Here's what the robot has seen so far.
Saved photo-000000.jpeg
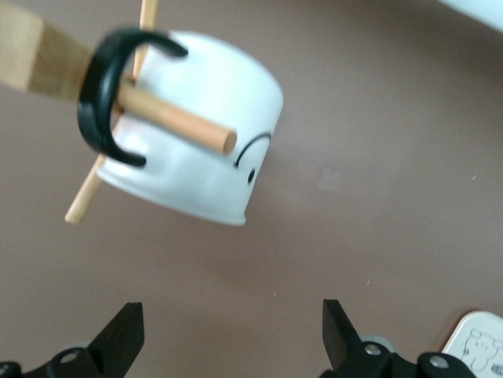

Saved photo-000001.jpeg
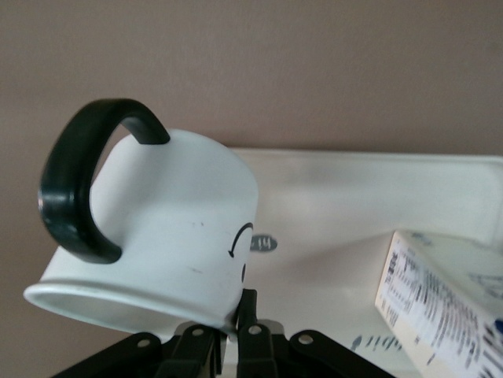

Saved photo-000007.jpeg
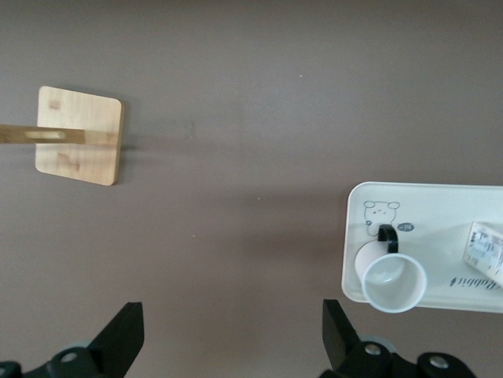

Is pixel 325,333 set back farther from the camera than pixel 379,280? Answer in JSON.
{"result": false}
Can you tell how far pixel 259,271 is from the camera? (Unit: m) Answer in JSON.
{"result_m": 0.570}
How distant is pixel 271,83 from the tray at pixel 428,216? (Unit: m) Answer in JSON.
{"result_m": 0.351}
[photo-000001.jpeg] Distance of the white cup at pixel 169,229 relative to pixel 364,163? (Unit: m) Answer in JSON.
{"result_m": 0.168}
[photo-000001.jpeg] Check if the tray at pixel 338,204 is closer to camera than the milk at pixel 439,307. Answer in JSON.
{"result": false}
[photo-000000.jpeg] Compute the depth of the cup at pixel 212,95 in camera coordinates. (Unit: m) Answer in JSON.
{"result_m": 0.151}
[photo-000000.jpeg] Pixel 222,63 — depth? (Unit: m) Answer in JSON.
{"result_m": 0.153}
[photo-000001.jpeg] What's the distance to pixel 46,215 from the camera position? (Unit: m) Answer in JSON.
{"result_m": 0.085}
